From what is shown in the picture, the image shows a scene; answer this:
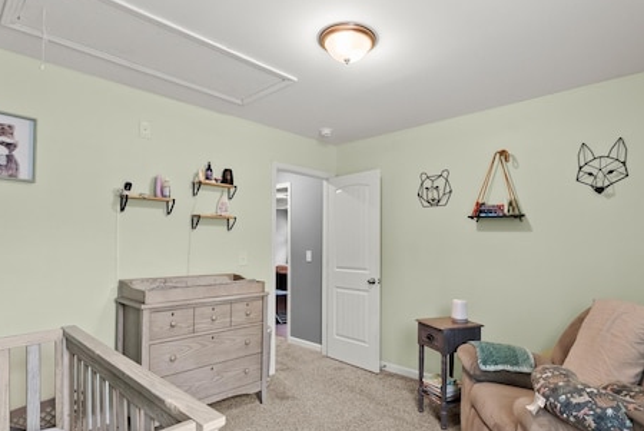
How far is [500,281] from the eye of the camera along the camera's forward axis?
2930mm

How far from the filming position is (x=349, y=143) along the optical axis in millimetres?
4243

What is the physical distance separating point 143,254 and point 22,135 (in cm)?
101

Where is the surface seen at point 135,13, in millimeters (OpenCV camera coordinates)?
(-884, -957, 1975)

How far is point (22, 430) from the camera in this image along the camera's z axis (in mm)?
2052

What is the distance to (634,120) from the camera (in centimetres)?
236

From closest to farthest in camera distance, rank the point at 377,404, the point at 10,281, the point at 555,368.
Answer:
the point at 555,368
the point at 10,281
the point at 377,404

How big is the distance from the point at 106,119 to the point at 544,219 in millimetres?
3188

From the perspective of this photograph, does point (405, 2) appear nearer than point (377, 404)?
Yes

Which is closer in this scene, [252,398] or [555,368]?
[555,368]

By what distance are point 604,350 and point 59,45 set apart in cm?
337

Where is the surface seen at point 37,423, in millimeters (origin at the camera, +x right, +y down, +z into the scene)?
(-1231, 910, 1709)

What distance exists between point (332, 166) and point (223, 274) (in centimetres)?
175

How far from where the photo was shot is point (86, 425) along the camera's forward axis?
157 cm

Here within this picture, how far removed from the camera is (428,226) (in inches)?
136

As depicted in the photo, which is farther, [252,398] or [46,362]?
[252,398]

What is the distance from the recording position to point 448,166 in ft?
11.0

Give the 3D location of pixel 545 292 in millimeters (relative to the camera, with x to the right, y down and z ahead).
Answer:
(1645, 569, 2674)

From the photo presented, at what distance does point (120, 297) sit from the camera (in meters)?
2.75

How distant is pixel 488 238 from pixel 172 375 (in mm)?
2549

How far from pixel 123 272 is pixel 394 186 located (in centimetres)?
243

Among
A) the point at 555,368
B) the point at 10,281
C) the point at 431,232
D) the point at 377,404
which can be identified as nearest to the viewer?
the point at 555,368

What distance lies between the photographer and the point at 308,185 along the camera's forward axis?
15.7 ft
